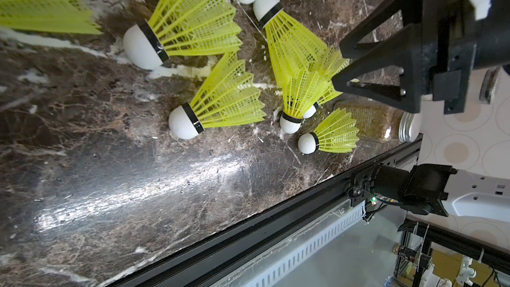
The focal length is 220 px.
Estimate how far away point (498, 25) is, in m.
0.140
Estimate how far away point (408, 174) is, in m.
0.453
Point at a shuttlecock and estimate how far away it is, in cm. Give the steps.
Pixel: (192, 26)
Edge pixels: (126, 31), (234, 8)
Span in pixels = sqrt((234 - 126)^2 + (31 - 8)^2) = 110 px
Actual span: about 7.5 cm
Distance = focal length * actual span / span in pixels = 220 * 7.5 / 110 = 15.0 cm
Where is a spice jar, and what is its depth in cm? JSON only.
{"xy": [383, 123], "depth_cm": 29.8}
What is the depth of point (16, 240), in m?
0.150
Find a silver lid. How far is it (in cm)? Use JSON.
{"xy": [411, 119], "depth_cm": 27.8}
